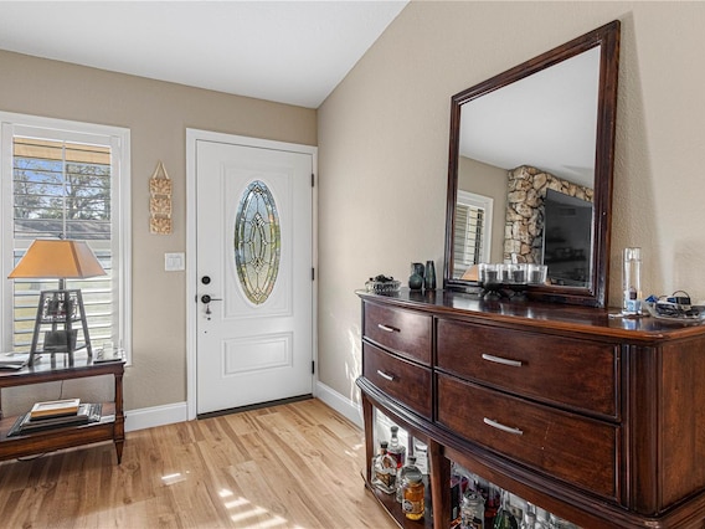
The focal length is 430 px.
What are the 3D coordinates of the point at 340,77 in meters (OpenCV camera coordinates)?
(-0.09, -1.44, 3.31)

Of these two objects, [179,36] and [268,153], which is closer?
[179,36]

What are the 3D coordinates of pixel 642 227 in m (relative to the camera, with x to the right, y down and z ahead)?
(0.98, -0.12, 1.42)

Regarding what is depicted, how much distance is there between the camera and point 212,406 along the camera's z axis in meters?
3.41

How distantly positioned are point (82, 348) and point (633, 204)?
3176 mm

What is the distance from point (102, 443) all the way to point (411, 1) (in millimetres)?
3463

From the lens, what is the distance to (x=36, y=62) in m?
2.85

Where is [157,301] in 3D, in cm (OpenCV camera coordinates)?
(-143, 27, 319)

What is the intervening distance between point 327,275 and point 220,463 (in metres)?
1.61

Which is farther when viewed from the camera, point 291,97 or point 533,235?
point 291,97

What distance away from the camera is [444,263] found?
7.36ft

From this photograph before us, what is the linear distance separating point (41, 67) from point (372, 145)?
2222 mm

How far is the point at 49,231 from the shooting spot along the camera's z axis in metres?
2.86

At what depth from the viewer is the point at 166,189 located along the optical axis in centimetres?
318

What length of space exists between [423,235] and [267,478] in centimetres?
165

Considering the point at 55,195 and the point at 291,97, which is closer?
the point at 55,195

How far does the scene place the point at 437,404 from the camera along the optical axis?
1.64 meters

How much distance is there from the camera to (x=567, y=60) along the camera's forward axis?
1.62 metres

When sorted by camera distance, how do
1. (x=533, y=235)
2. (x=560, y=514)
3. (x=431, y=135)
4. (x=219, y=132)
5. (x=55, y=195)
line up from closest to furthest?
(x=560, y=514) < (x=533, y=235) < (x=431, y=135) < (x=55, y=195) < (x=219, y=132)

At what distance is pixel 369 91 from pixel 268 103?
101cm

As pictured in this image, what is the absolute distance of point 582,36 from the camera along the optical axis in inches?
61.5

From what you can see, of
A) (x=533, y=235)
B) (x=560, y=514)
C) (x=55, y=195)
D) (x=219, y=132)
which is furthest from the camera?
(x=219, y=132)

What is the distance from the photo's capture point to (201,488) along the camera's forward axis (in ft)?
7.75
